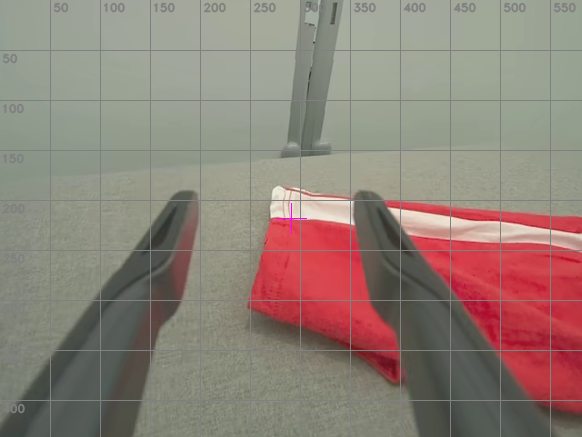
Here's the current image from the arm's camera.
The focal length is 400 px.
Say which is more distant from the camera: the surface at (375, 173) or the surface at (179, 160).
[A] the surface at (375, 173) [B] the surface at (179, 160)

[B]

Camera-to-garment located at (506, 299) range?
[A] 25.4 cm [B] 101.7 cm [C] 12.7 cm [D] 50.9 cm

[A]

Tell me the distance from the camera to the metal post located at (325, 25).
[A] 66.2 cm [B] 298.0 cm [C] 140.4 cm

[A]

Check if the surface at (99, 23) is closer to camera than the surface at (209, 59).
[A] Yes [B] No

[A]

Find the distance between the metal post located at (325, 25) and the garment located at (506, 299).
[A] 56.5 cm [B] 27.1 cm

[A]

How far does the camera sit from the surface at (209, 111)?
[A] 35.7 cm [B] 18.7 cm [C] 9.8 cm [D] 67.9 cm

[D]

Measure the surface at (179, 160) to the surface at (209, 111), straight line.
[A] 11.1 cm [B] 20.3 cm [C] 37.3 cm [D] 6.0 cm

[A]

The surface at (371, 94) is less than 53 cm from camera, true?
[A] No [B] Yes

[A]

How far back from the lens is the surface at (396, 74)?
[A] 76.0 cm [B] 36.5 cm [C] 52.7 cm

[A]

